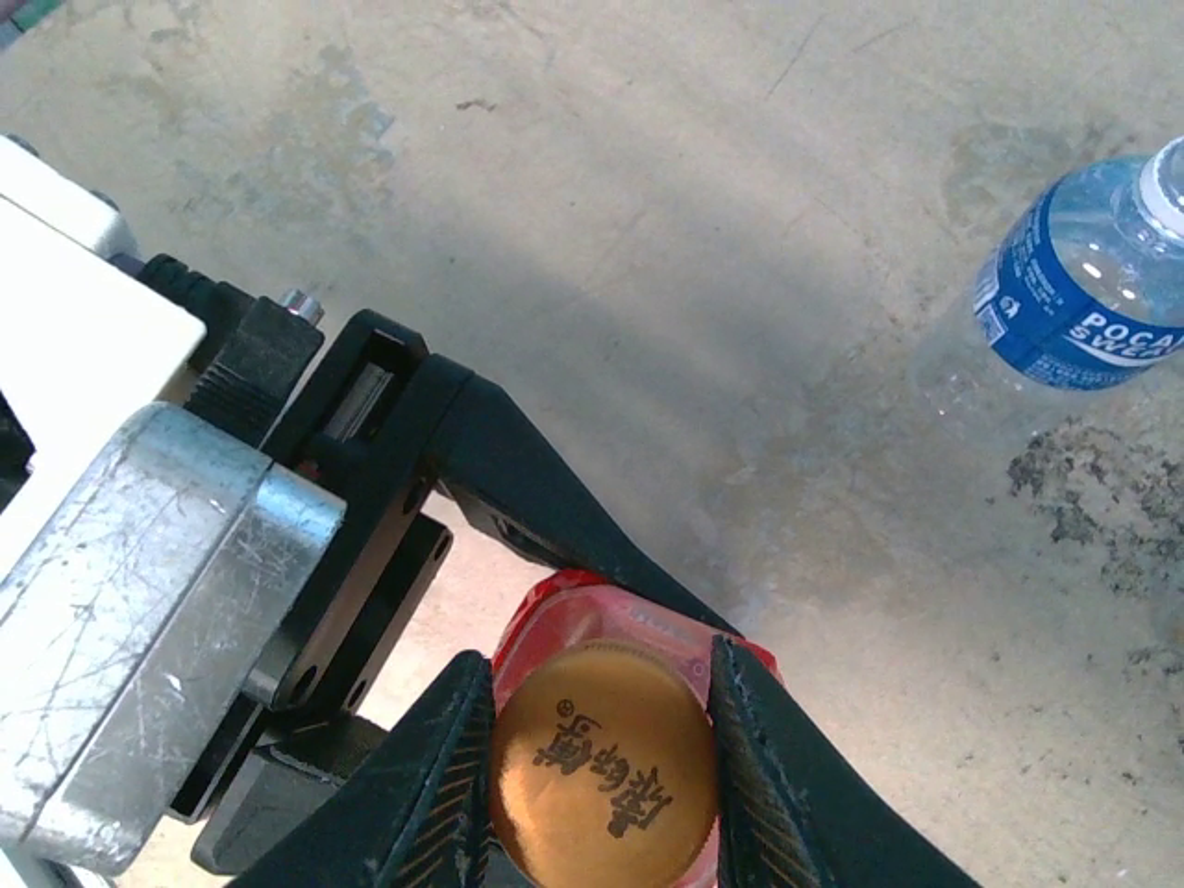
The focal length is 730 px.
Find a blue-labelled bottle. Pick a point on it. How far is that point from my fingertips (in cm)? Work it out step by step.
Where the fingertips would meet: pixel (603, 686), depth ≈ 9.6 cm
Blue-labelled bottle: pixel (1070, 309), depth ≈ 21.6 cm
Ahead = object depth - fingertip depth = 21.6 - 9.6 = 12.0 cm
Right of the fingertips ≈ 14.2 cm
Down from the fingertips ≈ -7.2 cm
Total distance = √(ahead² + right² + down²) = √(12.0² + 14.2² + (-7.2)²) = 19.9 cm
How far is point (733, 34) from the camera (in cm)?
39.4
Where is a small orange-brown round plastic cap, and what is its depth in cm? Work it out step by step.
Position in the image: (602, 794)
Edge pixels: (493, 764), (715, 764)
Apparent size = 715 - 493 = 222 px
Real size ≈ 2.7 cm
Depth = focal length × real size / apparent size = 730 × 2.7 / 222 = 8.9 cm
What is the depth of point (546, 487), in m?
0.146
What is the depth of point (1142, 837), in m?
0.272
